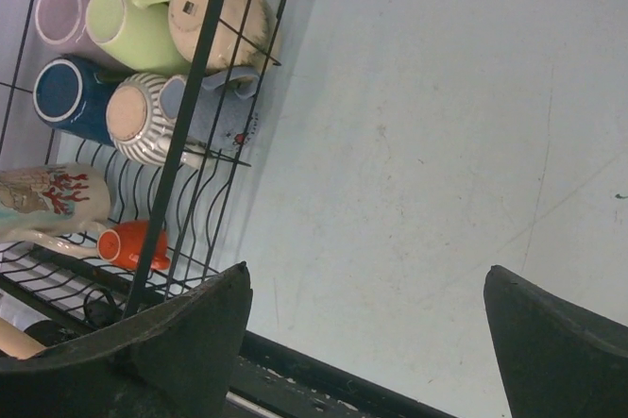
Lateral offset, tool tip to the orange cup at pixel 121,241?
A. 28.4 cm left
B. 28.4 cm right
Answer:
A
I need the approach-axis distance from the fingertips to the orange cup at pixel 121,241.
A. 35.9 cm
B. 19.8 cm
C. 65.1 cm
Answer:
B
